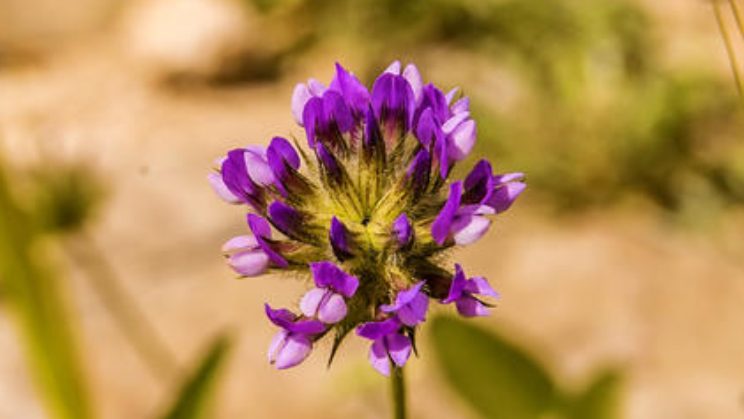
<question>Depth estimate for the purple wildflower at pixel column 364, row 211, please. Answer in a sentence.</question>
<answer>The camera sees the purple wildflower at pixel column 364, row 211 at a depth of 7.8 in.</answer>
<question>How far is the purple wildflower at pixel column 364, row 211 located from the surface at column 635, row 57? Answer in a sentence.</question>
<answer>The actual distance between the purple wildflower at pixel column 364, row 211 and the surface at column 635, row 57 is close to 13.7 in.</answer>
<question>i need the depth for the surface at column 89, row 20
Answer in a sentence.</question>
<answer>The surface at column 89, row 20 is at a depth of 22.9 in.</answer>
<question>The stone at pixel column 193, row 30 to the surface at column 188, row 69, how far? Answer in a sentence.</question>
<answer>The segment joining the stone at pixel column 193, row 30 and the surface at column 188, row 69 has a length of 0.4 in.</answer>
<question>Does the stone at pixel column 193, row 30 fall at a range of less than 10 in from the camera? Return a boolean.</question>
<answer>false</answer>
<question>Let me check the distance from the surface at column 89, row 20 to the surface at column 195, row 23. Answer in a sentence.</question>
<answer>A string stretched from the surface at column 89, row 20 to the surface at column 195, row 23 would measure 2.8 in.</answer>
